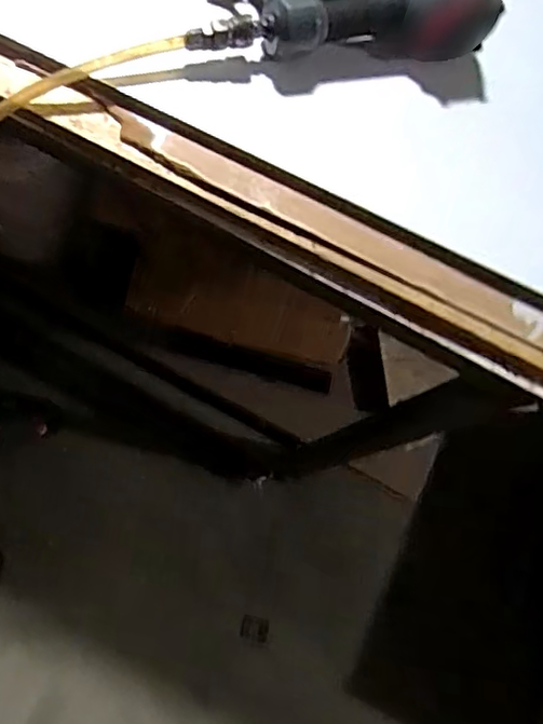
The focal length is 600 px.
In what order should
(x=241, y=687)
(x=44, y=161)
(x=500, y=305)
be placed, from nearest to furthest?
(x=500, y=305)
(x=44, y=161)
(x=241, y=687)

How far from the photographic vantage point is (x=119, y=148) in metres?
0.53

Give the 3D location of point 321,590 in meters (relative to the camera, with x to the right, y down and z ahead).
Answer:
(0.073, 0.460, 1.248)

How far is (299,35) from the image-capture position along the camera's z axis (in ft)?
1.88

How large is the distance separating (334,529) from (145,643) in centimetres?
44.0

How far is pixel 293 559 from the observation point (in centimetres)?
124.1

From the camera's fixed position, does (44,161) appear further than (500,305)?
Yes

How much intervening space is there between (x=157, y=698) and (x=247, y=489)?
0.45 metres

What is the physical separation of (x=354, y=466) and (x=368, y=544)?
0.20 meters

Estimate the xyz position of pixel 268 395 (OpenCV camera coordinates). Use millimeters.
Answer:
(-29, 69, 1187)

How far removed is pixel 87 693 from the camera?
1100mm

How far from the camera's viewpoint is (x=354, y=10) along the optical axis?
58.0cm

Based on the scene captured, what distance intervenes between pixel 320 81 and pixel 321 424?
695 mm

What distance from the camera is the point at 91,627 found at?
1.13m

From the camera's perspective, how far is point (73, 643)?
43.76 inches

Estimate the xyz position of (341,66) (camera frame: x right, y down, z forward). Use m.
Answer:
(0.050, -0.270, 0.600)

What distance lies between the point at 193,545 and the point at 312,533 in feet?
0.78

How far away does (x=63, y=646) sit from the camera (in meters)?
1.10

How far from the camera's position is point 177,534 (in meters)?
1.19

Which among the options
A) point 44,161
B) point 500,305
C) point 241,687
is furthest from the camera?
point 241,687

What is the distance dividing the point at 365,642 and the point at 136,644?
1.471 ft

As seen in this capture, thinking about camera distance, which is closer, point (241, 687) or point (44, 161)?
point (44, 161)

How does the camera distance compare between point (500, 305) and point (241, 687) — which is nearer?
point (500, 305)
